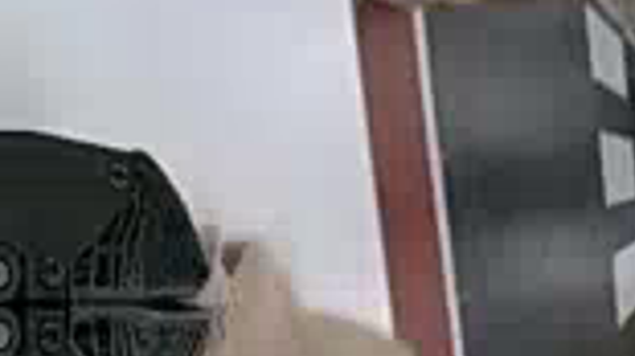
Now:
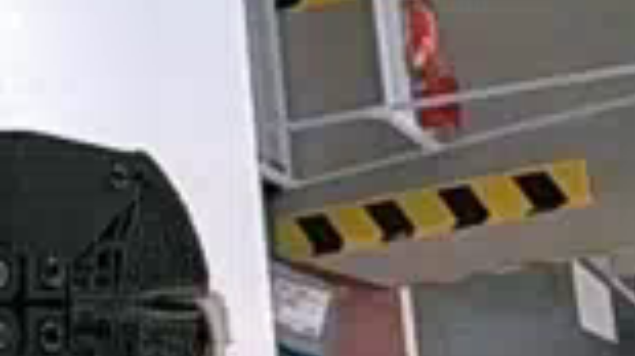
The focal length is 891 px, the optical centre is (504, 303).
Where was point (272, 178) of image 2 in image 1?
out of view
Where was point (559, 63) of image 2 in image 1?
out of view
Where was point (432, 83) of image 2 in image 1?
out of view
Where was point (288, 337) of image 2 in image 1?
hidden
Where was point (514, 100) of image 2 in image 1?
out of view
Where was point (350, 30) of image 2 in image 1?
out of view
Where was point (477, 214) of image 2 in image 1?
out of view
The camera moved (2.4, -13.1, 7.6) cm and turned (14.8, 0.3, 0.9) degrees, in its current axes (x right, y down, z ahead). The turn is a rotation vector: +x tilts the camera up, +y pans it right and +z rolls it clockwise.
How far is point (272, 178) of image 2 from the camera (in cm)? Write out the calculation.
Same point in image 1: out of view, so can't triangulate
Depth ≈ 210.4 cm
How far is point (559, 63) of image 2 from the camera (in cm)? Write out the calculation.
Same point in image 1: out of view, so can't triangulate
Depth ≈ 206.6 cm
